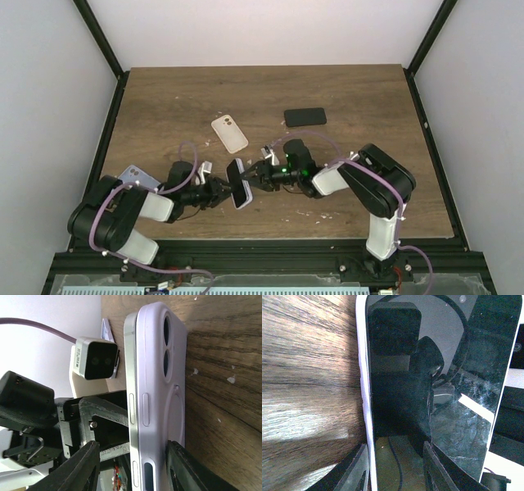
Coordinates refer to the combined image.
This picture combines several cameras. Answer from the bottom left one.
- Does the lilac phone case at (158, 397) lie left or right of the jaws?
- right
